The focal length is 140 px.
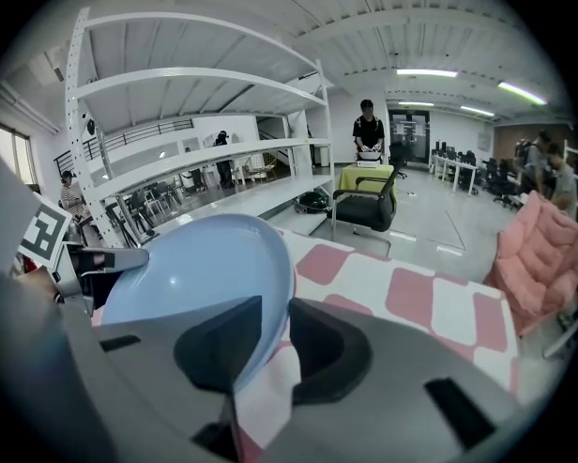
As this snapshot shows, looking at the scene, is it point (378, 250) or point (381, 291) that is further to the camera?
point (378, 250)

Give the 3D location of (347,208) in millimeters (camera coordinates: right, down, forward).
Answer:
(481, -183, 1118)

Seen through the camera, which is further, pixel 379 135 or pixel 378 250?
pixel 379 135

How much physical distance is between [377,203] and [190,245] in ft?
3.275

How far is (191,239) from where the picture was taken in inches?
7.33

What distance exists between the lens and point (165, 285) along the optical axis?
14.5 centimetres

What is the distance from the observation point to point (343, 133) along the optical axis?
411.4 centimetres

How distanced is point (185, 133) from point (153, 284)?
6870mm

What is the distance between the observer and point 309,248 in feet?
0.861

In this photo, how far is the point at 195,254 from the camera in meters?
0.177

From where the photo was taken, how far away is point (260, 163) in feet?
11.792

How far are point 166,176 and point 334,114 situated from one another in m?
5.298

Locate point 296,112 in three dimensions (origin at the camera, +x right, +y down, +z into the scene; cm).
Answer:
(13.0, -150.9, 148.8)

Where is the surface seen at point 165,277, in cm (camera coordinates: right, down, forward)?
(-17.0, 6.5, 15.0)

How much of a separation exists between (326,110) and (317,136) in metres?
3.907

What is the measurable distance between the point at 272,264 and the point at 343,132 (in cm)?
551.0

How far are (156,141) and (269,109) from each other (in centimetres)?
553.8

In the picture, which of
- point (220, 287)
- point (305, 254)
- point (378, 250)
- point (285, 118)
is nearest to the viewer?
point (220, 287)

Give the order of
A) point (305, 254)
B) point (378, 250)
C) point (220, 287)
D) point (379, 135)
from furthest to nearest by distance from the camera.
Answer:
1. point (379, 135)
2. point (378, 250)
3. point (305, 254)
4. point (220, 287)

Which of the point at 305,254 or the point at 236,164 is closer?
the point at 305,254

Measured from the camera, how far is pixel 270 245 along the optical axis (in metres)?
0.159

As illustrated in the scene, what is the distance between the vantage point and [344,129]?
4.012 m

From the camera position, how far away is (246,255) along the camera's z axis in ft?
0.547
